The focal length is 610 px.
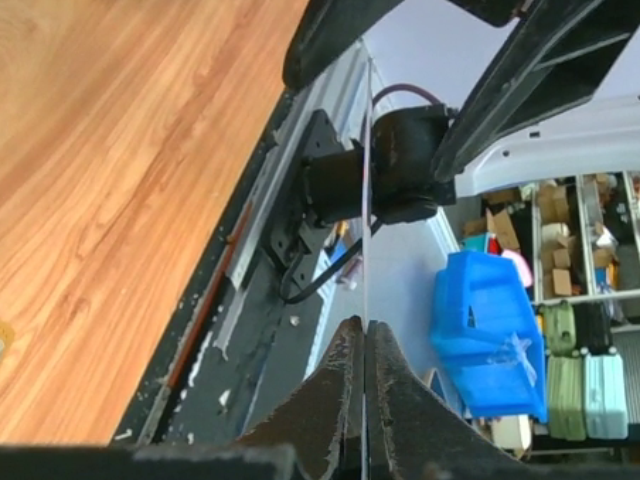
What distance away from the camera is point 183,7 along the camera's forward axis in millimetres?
464

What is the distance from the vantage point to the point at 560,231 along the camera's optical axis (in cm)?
490.3

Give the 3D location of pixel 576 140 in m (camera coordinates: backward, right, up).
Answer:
(-0.460, 0.199, 0.077)

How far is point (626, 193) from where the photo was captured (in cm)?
493.6

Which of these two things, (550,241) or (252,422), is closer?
(252,422)

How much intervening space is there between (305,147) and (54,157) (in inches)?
10.93

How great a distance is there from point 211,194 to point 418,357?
1.413 ft

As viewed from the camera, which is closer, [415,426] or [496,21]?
[415,426]

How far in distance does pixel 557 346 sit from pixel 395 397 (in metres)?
4.656

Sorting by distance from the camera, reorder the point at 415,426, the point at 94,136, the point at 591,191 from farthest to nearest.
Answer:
1. the point at 591,191
2. the point at 94,136
3. the point at 415,426

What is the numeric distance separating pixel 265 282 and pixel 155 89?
6.64 inches

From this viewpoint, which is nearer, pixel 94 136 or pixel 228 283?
pixel 94 136

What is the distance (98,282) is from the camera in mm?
350

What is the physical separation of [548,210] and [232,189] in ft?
16.398

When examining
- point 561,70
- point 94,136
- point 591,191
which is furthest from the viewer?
point 591,191

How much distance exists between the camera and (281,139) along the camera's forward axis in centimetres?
56.1

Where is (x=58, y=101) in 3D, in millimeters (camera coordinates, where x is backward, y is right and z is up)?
(-348, -142, 76)

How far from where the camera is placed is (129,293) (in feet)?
1.208

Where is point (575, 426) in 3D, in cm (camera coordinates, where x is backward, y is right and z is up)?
(-391.2, 170.2, -124.6)

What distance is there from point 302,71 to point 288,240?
14.26 inches

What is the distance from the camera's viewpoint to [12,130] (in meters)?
0.319

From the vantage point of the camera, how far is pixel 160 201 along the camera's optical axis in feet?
1.331

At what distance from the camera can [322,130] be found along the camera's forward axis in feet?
2.024
